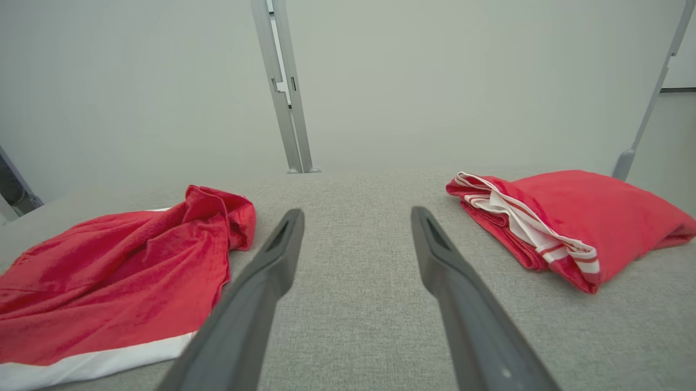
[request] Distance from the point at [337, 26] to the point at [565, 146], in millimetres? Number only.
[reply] 722
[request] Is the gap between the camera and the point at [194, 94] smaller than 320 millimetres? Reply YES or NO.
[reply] NO.
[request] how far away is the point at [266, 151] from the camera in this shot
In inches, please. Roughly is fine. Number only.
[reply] 32
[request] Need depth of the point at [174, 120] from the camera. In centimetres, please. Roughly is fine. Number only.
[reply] 79
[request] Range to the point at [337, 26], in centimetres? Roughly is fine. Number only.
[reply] 65
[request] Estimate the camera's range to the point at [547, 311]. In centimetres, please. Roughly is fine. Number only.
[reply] 21
